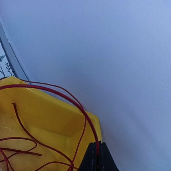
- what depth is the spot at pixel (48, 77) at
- about 23.0 cm
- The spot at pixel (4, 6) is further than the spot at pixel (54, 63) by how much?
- about 7.6 cm
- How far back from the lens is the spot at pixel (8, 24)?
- about 28.3 cm
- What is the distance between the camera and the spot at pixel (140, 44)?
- about 13.7 cm
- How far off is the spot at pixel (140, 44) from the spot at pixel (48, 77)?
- about 17.2 cm
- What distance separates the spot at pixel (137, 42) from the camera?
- about 13.8 cm
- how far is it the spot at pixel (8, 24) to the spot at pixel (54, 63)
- about 23.2 cm
